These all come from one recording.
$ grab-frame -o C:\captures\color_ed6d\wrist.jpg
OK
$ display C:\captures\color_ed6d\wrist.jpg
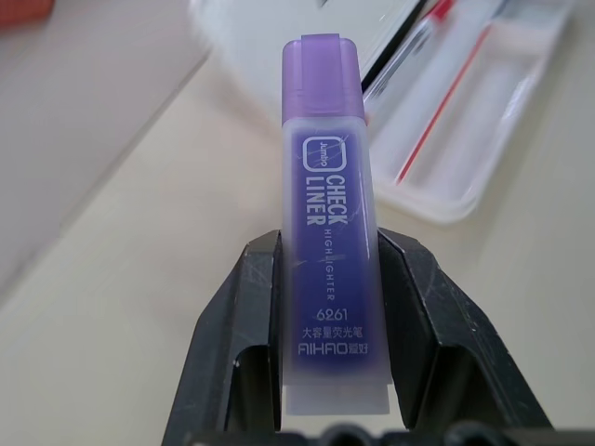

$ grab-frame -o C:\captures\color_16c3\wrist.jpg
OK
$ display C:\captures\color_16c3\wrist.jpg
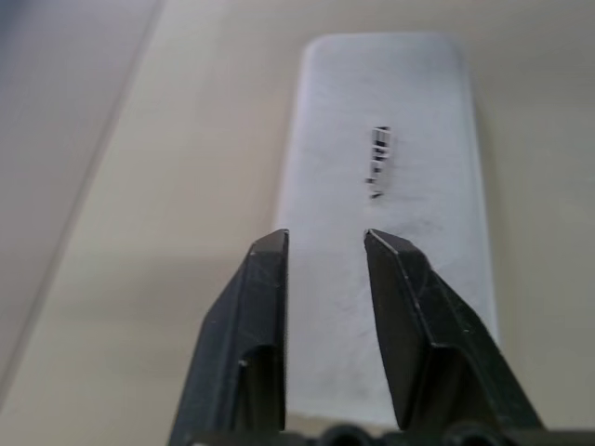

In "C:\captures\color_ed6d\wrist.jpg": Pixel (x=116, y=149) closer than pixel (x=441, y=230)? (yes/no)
No
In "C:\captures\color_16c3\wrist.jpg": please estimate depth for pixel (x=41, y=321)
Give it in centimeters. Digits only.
16.3
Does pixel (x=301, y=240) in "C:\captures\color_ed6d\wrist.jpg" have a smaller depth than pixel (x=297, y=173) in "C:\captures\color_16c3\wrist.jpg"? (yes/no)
Yes
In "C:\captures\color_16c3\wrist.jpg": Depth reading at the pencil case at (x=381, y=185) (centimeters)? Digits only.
13.9
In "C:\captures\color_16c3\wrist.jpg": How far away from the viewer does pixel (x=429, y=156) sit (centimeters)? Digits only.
14.4
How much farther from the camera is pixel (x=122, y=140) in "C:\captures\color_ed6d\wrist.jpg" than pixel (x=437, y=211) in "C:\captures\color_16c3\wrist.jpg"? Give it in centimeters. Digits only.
12.3
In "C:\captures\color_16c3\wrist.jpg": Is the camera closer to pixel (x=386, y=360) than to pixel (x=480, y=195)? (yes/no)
Yes
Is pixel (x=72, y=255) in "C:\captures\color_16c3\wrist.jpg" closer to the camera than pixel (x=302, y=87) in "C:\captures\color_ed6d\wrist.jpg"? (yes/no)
No
